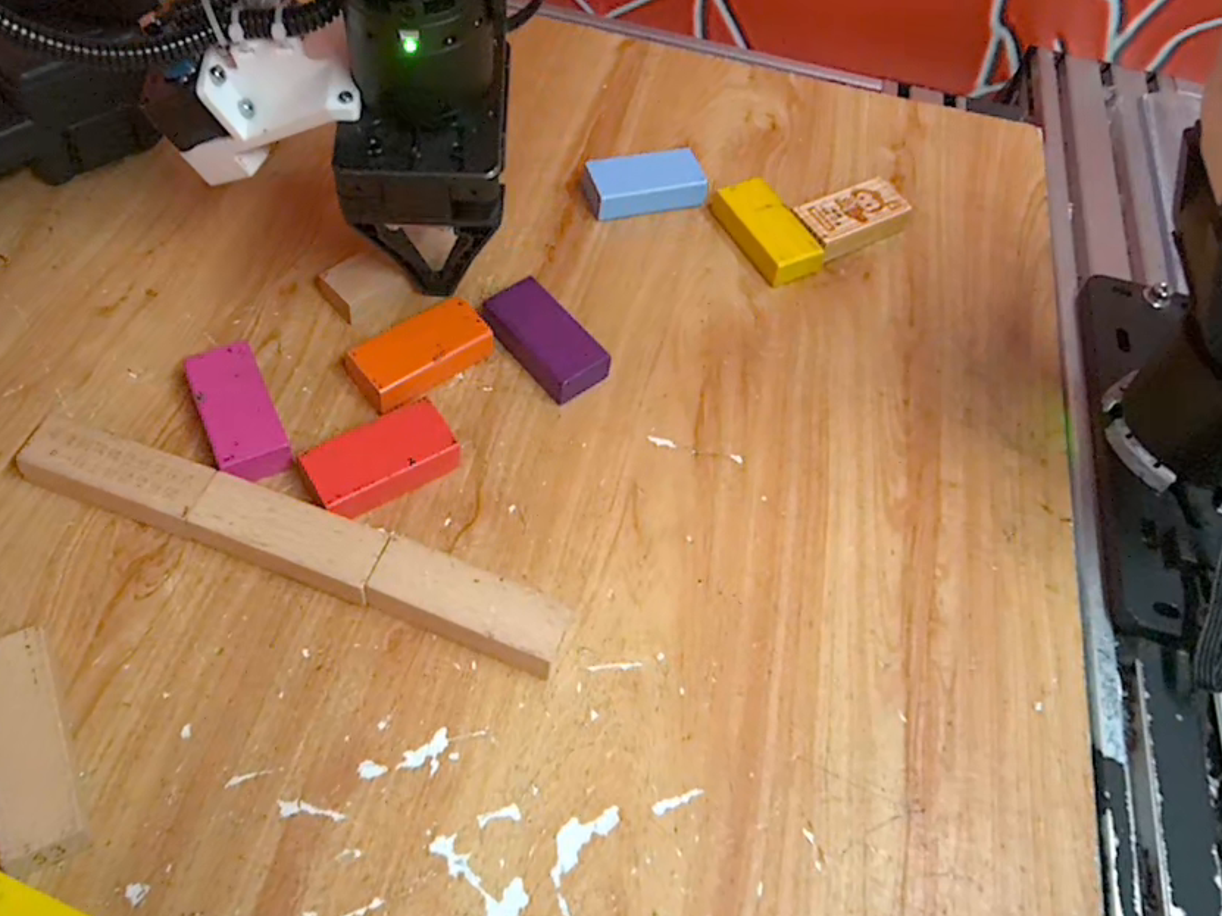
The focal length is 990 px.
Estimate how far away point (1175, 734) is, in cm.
37.9
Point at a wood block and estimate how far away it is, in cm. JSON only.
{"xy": [484, 610], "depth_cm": 37.1}
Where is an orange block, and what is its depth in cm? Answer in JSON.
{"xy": [434, 341], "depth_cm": 44.9}
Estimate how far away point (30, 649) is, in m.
0.347
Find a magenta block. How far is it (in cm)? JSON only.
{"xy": [238, 415], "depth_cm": 41.3}
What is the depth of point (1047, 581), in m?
0.415
